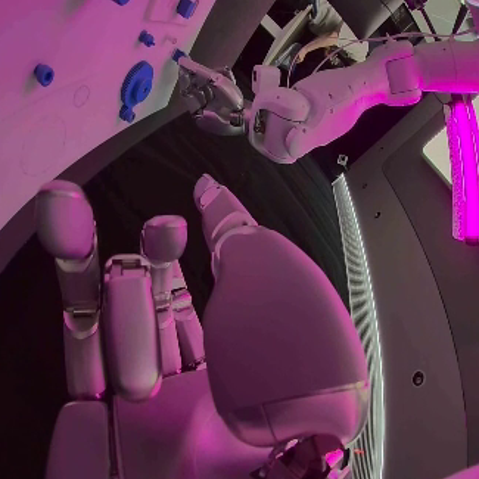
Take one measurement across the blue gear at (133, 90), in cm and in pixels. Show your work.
Real span ≈ 7.6 cm
Opposite edges: (119, 115), (149, 64)
Apparent span = √((149 − 119)² + (115 − 64)²) = 59 px
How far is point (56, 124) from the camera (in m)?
0.157
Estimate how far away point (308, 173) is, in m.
1.923
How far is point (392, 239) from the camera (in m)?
1.267
